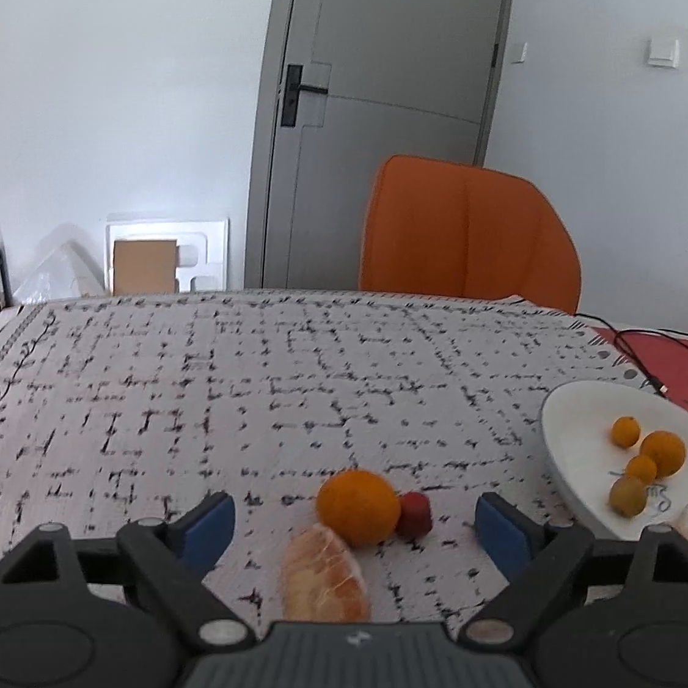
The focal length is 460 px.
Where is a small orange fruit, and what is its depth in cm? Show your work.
Pixel: (356, 503)
Endpoints: (327, 480), (392, 531)
Span in pixels = √((392 − 327)² + (531 − 480)²) = 83 px
Actual span ≈ 4.1 cm
Depth = focal length × actual span ÷ span in pixels = 460 × 4.1 ÷ 83 = 22.7 cm
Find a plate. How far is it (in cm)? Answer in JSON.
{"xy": [580, 412], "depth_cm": 32.4}
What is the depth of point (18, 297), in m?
1.240
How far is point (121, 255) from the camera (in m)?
1.445
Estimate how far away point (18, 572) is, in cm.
6.7
